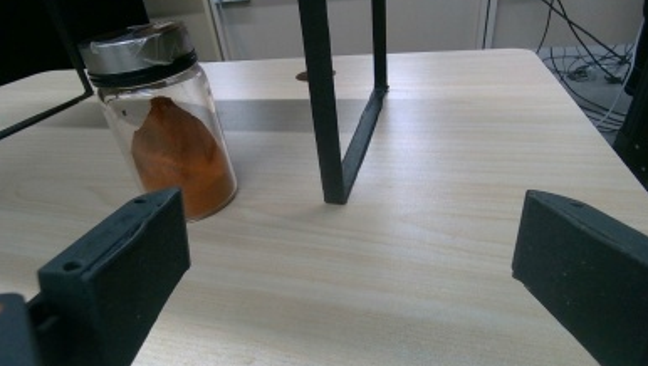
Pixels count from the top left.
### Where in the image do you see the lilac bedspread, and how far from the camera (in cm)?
I can't find the lilac bedspread in this picture.

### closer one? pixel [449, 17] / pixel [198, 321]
That would be pixel [198, 321].

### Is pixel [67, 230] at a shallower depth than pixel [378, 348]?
no

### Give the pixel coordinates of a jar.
[165, 118]

